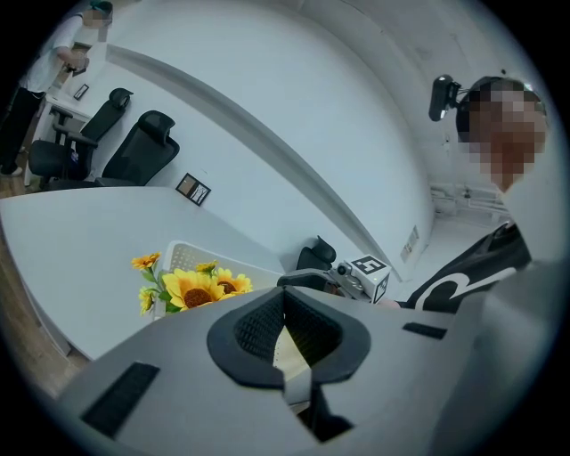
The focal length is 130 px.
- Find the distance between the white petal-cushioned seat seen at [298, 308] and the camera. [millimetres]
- I can't spot any white petal-cushioned seat.
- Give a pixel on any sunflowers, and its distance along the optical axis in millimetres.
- [201, 287], 154 mm
